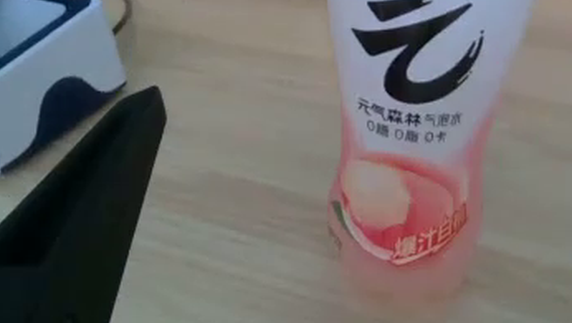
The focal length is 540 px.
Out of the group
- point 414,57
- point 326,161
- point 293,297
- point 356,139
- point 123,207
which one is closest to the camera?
point 123,207

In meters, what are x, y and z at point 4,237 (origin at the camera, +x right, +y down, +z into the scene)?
(-0.040, 0.011, 0.082)

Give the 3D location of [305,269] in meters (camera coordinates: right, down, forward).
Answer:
(0.010, 0.051, 0.259)

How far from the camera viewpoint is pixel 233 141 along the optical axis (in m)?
0.34

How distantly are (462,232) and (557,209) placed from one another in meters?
0.11

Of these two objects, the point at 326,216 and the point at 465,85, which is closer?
the point at 465,85

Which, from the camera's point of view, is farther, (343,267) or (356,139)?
(343,267)

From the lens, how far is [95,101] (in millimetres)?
356

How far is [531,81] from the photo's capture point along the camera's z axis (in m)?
0.37

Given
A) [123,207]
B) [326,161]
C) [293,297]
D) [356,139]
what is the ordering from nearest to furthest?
[123,207]
[356,139]
[293,297]
[326,161]

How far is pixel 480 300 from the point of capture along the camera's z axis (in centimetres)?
23.9

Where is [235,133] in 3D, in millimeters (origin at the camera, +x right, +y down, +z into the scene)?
(-31, -18, 342)

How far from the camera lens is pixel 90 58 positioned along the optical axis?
0.34m

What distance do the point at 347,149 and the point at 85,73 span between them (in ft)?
0.71

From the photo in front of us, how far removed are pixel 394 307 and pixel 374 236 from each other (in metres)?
0.06

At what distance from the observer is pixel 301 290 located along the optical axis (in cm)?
25.1

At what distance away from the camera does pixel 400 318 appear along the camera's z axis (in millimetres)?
236

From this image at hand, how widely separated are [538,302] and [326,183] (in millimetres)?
123

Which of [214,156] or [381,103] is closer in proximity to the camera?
[381,103]

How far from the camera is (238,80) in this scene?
0.39m

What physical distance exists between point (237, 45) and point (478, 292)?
0.27m

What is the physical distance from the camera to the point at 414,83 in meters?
0.15

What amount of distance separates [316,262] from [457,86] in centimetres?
13.6
